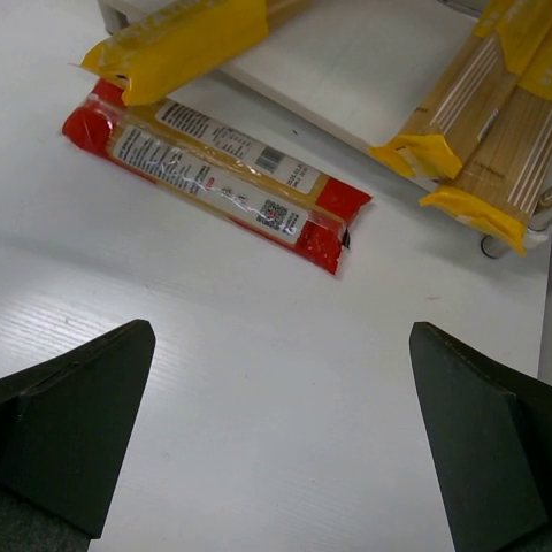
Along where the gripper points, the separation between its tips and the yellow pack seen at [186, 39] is 11.7 inches.
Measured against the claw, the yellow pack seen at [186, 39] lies left.
